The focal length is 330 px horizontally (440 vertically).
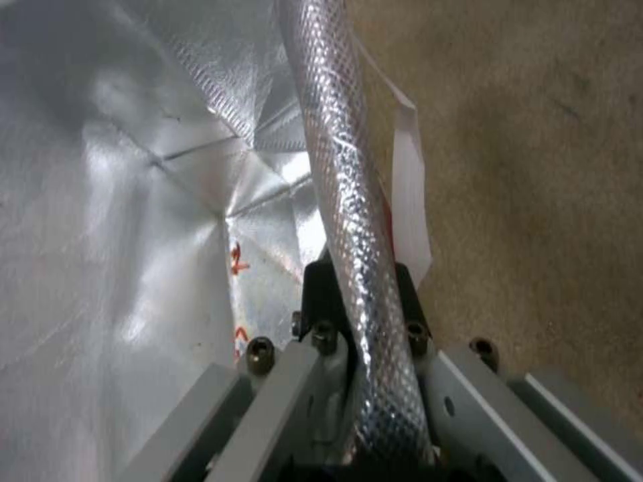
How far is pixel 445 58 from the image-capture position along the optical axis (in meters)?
0.646

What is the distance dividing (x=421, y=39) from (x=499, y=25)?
15.2cm

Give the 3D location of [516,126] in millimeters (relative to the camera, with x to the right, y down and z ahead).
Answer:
(336, -153, 557)

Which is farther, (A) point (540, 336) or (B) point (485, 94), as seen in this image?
(B) point (485, 94)

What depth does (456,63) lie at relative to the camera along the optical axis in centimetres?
63.6

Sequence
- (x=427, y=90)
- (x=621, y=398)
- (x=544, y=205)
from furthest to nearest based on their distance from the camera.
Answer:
(x=427, y=90) → (x=544, y=205) → (x=621, y=398)

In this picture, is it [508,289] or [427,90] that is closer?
[508,289]

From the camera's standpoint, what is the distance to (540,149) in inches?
20.94

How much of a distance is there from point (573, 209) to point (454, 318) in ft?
0.734

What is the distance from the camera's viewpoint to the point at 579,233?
470 mm

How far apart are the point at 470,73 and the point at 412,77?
4.28 inches

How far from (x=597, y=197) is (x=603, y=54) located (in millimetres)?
237

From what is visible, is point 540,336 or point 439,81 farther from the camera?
point 439,81

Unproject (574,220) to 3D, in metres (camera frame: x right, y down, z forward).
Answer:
(0.377, -0.027, 0.478)

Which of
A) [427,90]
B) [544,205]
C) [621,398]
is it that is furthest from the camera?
[427,90]

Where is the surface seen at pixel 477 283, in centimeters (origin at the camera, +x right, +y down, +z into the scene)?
(23.0, 4.3, 47.8)

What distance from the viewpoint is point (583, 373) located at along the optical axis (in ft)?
1.342

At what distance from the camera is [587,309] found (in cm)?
43.2

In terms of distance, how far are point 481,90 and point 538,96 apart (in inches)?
3.77

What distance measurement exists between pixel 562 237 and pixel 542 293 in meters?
0.077

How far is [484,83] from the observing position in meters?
0.604

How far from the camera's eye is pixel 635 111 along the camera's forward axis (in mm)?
521

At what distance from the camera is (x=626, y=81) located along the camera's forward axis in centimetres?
54.2
